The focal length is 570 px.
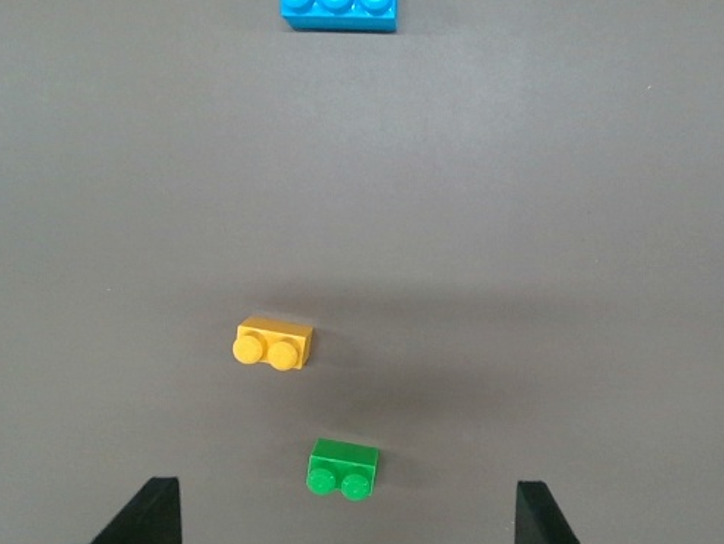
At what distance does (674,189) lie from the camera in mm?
498

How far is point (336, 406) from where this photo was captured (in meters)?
0.560

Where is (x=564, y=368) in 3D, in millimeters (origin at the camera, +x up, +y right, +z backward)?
(-92, 194, -533)

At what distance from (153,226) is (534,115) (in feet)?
1.203

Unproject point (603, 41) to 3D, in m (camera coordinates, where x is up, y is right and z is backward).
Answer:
(0.200, 0.209, -0.483)

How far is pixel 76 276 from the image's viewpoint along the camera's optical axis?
56.2cm

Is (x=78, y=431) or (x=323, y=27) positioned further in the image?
(x=78, y=431)

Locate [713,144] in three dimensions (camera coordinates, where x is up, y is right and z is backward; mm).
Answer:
(113, 312, -488)

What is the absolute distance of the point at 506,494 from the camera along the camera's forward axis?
0.560 m

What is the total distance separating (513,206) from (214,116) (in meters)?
0.284

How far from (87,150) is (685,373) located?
23.68 inches

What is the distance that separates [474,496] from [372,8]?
46.2cm

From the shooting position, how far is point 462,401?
1.797 ft

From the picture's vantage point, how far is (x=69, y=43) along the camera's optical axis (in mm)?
525

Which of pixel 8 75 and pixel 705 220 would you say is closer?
pixel 705 220

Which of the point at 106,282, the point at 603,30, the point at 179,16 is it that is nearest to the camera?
the point at 603,30

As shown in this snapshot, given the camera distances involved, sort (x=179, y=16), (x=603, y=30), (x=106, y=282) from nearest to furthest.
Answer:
(x=603, y=30) → (x=179, y=16) → (x=106, y=282)

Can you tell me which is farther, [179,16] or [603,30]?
[179,16]

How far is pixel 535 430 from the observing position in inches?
21.49

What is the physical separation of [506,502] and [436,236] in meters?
0.277

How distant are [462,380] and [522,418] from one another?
71 millimetres

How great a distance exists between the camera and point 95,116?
53.4 centimetres

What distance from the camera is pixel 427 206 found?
1.707 feet
